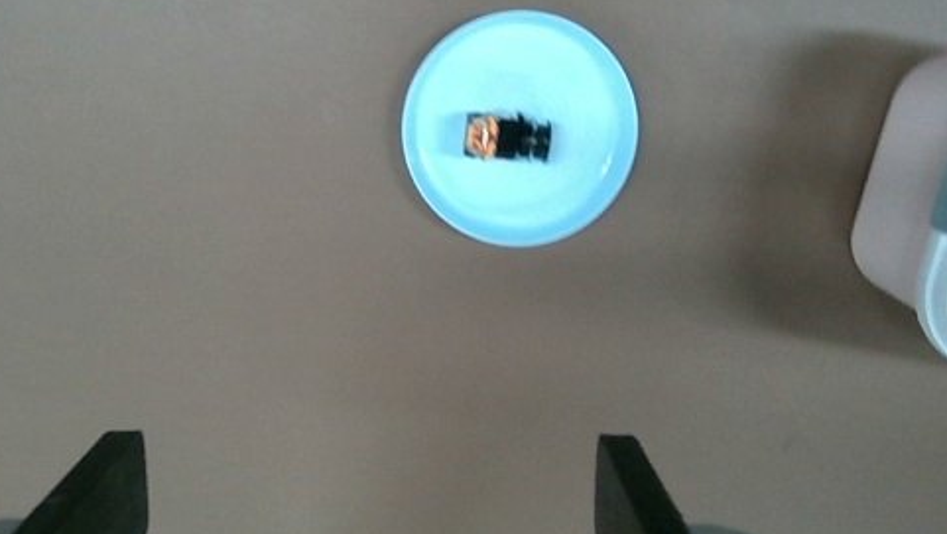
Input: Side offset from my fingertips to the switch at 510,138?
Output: Right by 0.080 metres.
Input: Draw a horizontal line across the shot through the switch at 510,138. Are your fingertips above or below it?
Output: Below.
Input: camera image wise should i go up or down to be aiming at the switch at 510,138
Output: Up.
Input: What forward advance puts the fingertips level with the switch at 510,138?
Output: Around 0.430 metres.
